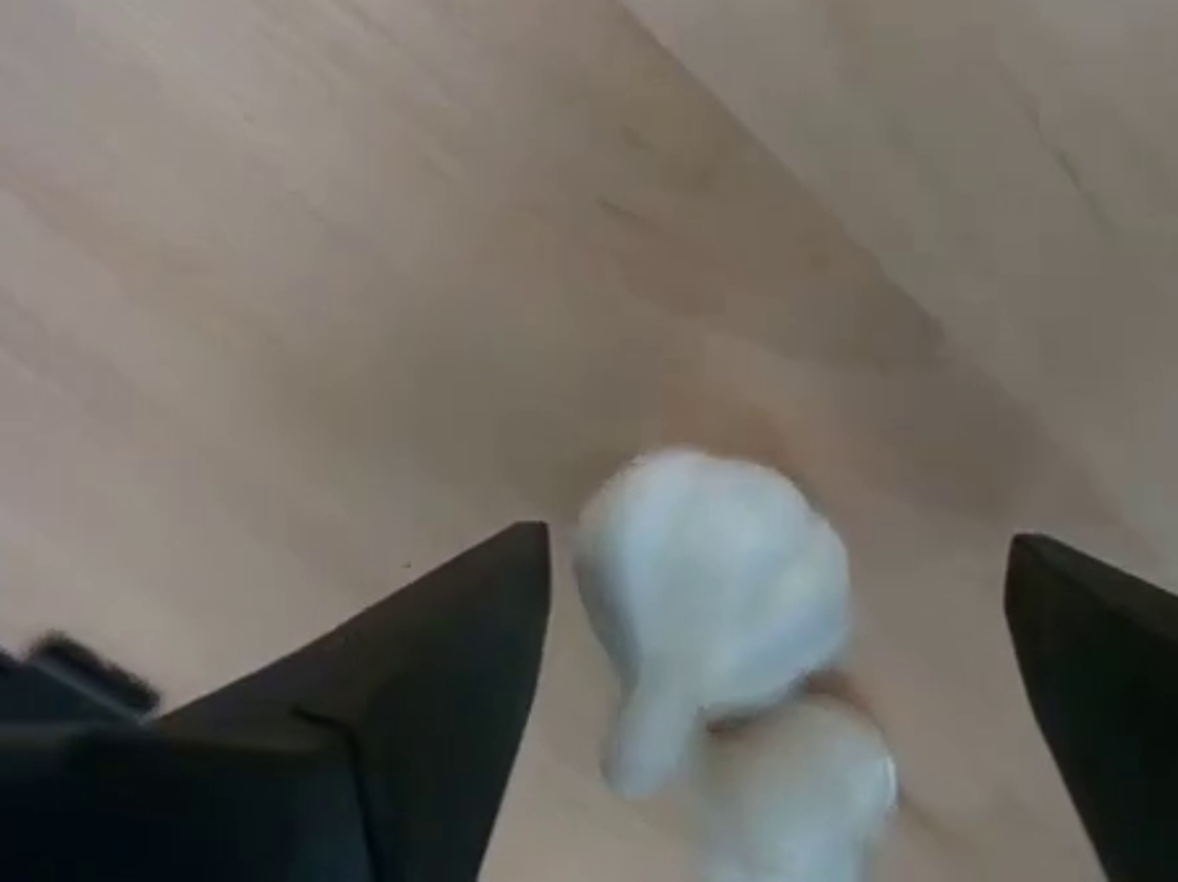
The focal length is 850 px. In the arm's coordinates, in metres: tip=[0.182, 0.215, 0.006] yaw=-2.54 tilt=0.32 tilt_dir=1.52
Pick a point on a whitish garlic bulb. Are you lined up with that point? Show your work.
Whitish garlic bulb: pixel (705, 598)
Going straight down, the gripper lands at: (788, 560)
Gap right in the picture: about -0.009 m
Gap up in the picture: about 0.003 m
Picture right, in the arm's axes = (cos(yaw), sin(yaw)) = (cos(-2.54), sin(-2.54)) = (-0.824, -0.566)
Picture up, in the arm's axes = (-sin(yaw), cos(yaw)) = (0.566, -0.824)
Move = gap right * picture right + gap up * picture up = -0.009 * (-0.824, -0.566) + 0.003 * (0.566, -0.824) = (0.009, 0.003) m
Target = tip + move = (0.182, 0.215) + (0.009, 0.003) = (0.191, 0.218) m
Length of the move = sqrt(0.009^2 + 0.003^2) = 0.009 m
Lined up (within 0.02 m)? 0.009 < 0.02, so yes
